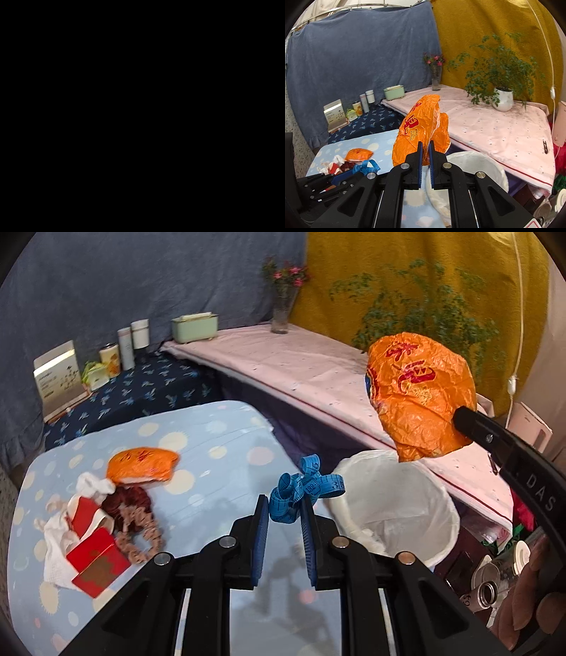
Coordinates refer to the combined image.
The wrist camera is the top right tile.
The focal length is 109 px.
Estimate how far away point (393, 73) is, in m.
1.055
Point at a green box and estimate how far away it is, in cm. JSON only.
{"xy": [394, 92], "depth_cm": 97.5}
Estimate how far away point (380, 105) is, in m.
1.103
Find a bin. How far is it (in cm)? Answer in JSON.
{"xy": [474, 165], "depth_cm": 36.2}
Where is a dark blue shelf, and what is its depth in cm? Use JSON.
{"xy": [369, 122], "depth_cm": 78.4}
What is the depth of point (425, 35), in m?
0.962
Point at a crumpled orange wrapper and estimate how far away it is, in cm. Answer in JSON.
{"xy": [420, 128], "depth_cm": 14.9}
